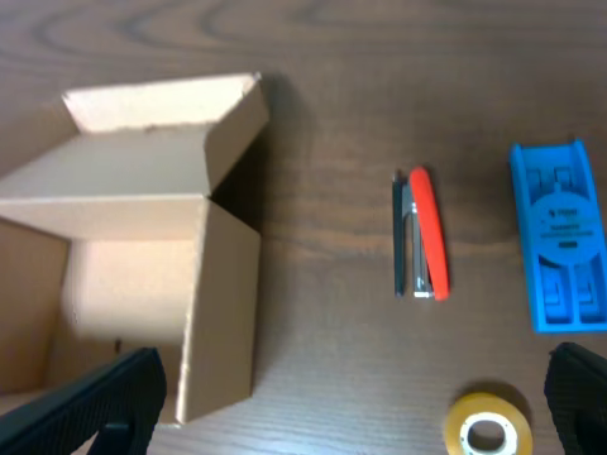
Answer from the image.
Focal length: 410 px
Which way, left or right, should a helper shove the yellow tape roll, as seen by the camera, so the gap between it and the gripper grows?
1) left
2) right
2) right
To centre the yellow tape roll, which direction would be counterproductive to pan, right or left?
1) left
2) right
1) left
